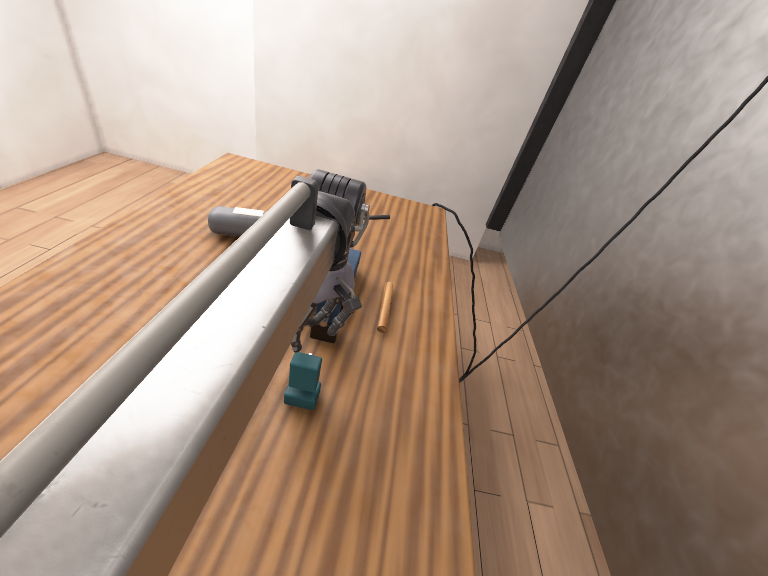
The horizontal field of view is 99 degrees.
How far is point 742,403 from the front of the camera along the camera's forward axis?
0.639 meters

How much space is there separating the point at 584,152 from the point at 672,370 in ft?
3.284

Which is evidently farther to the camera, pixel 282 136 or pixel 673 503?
pixel 282 136

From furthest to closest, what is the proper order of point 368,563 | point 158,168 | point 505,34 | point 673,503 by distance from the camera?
point 158,168 → point 505,34 → point 673,503 → point 368,563

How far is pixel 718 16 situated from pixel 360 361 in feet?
4.406

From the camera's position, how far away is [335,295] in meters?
0.510

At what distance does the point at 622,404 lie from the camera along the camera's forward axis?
0.909m

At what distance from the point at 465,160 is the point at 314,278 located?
2.153 m

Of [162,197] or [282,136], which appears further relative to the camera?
[282,136]

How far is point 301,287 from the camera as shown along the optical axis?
0.261 metres

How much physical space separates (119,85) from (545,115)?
2.928 meters

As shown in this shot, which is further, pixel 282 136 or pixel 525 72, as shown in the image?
pixel 282 136

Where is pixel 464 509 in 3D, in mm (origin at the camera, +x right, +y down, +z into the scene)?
(134, 369, 550)

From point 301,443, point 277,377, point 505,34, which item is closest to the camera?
point 301,443

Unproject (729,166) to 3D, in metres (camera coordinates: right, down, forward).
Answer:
(0.813, -0.286, 0.776)

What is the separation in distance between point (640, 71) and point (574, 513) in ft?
5.525

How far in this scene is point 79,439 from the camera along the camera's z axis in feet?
0.365

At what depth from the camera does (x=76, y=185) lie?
7.481 feet

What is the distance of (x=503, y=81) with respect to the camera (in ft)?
6.235

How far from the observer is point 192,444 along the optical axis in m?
0.154

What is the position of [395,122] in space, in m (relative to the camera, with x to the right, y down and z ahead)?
(0.073, -1.052, 2.095)

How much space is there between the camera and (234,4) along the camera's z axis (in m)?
2.046

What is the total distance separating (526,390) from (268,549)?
1.598 metres
